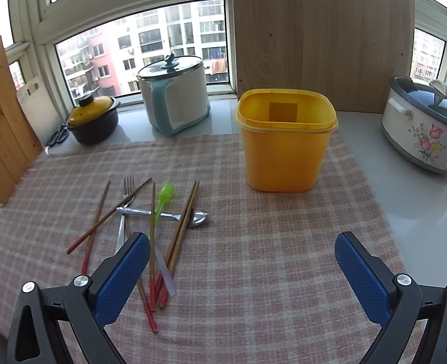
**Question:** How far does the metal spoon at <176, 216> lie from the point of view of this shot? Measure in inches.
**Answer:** roughly 13.7 inches

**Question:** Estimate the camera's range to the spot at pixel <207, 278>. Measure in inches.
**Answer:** roughly 10.9 inches

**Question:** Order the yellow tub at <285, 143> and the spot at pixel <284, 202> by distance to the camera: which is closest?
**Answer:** the yellow tub at <285, 143>

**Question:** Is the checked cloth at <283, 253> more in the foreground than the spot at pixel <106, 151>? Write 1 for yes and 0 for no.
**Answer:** 1

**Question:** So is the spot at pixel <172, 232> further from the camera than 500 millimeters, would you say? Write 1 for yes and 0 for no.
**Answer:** 0

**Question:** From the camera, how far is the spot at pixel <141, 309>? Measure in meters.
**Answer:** roughly 0.248 meters

